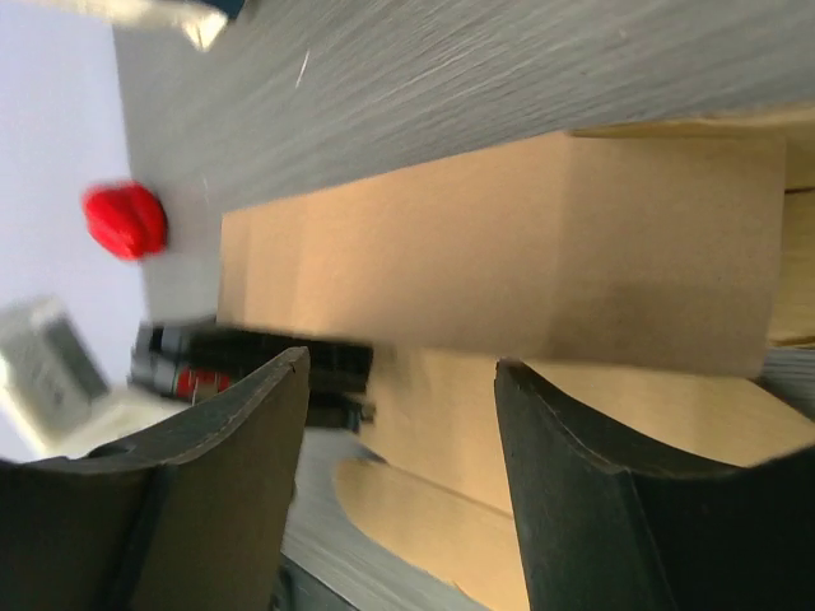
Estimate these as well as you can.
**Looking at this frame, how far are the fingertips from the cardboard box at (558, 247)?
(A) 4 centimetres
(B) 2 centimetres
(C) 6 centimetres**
C

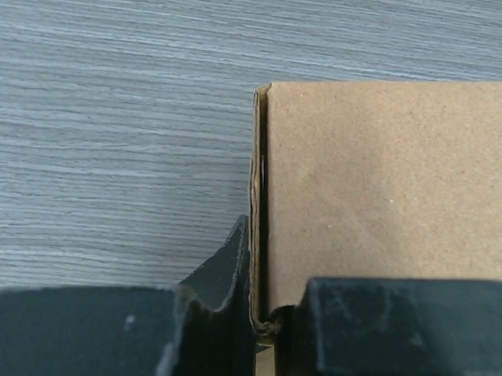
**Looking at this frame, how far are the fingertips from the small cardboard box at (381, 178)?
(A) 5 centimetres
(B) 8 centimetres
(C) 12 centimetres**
B

